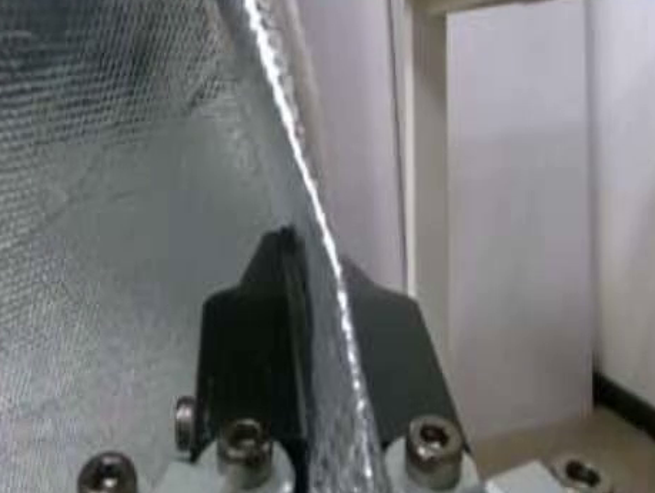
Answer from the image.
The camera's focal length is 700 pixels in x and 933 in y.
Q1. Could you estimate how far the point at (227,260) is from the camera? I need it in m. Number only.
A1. 0.170

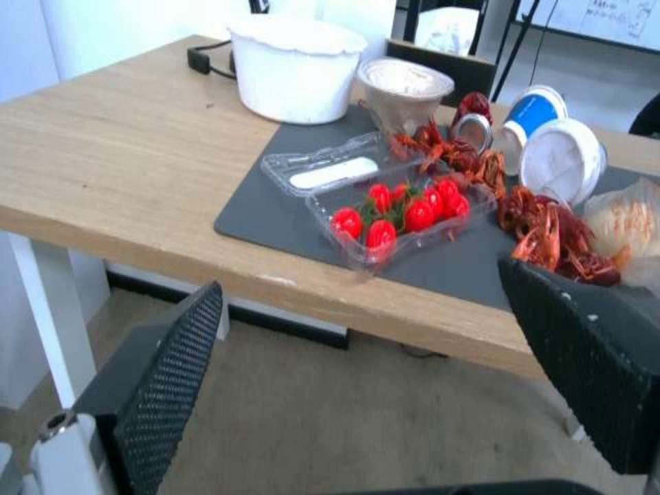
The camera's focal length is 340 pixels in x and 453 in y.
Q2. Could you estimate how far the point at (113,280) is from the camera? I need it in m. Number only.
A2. 1.196

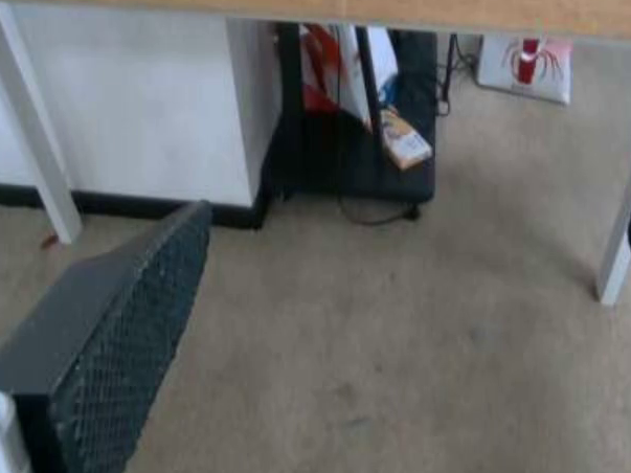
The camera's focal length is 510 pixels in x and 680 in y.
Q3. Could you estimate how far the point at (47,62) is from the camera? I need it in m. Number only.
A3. 1.070

